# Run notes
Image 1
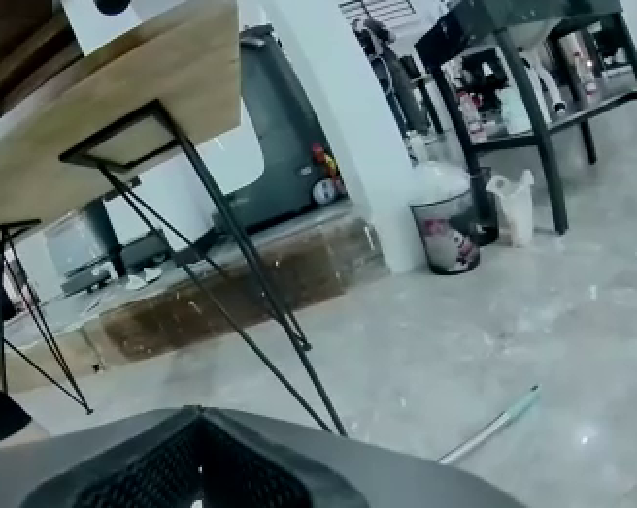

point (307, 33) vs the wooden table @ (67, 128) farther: point (307, 33)
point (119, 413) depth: 0.77 meters
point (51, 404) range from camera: 0.87 meters
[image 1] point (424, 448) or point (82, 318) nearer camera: point (424, 448)
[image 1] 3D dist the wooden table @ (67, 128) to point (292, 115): 1.27 meters
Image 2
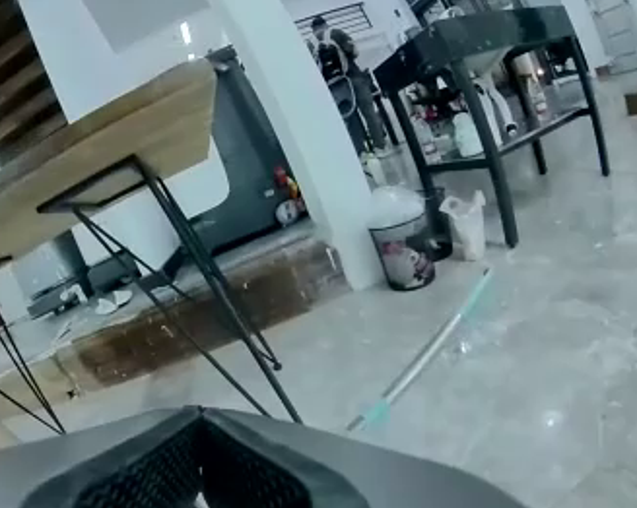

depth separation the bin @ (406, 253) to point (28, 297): 0.45 meters
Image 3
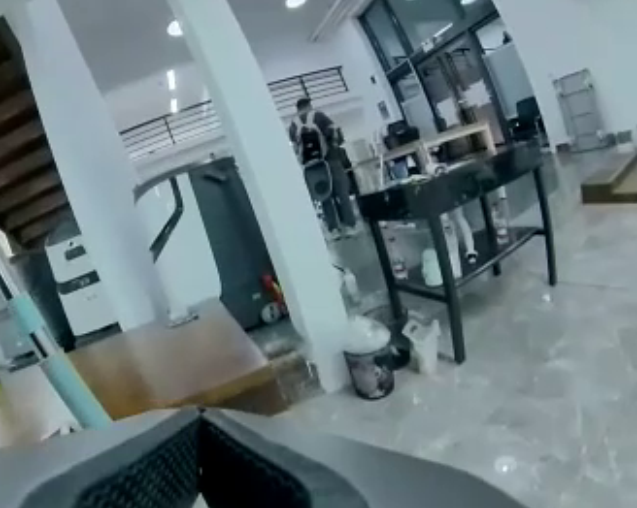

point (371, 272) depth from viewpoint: 2.17 meters
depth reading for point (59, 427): 0.33 meters
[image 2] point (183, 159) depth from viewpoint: 0.64 meters
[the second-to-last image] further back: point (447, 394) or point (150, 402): point (150, 402)
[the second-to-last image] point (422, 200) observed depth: 1.08 meters
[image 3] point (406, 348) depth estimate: 1.62 meters
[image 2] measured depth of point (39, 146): 0.22 meters
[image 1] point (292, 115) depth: 1.43 meters
